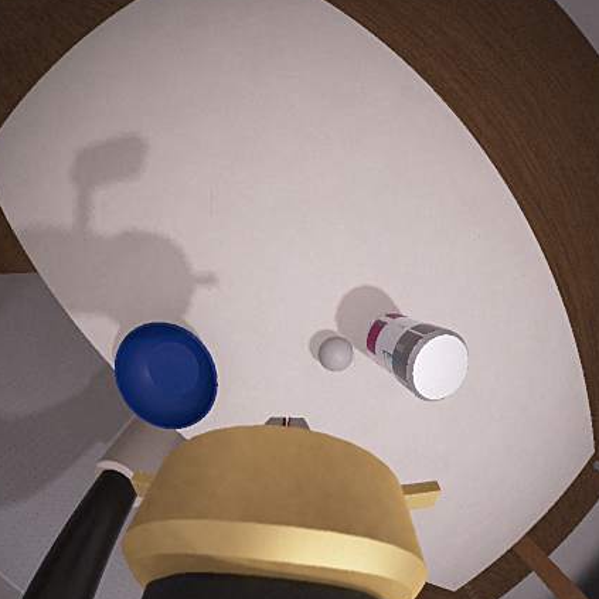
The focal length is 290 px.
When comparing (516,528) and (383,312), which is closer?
(383,312)

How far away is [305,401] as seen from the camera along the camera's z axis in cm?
34.1

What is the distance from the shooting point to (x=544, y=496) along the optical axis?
1.414 feet

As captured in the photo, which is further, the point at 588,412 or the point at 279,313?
the point at 588,412

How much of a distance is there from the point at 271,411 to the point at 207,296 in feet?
0.51

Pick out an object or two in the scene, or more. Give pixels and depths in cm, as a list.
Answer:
- bowl [166, 375]: 31.7 cm
- can [418, 354]: 22.1 cm
- ball [336, 354]: 30.0 cm

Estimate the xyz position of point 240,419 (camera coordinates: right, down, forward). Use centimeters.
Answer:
(-7.4, 14.6, 33.4)

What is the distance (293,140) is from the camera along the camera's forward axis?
1.035 ft

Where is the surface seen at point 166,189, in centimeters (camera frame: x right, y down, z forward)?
(-15.5, -13.2, 30.5)

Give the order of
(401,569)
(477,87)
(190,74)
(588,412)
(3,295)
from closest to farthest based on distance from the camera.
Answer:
1. (401,569)
2. (190,74)
3. (588,412)
4. (3,295)
5. (477,87)

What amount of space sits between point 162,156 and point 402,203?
0.974ft

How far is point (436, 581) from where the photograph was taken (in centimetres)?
41.7

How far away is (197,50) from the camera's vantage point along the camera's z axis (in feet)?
0.95

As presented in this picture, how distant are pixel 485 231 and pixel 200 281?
379 mm

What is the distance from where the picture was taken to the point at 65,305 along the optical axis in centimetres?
29.9

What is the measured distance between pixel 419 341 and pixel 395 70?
0.38 m

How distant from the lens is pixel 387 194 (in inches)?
13.05

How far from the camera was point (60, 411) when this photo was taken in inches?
17.52
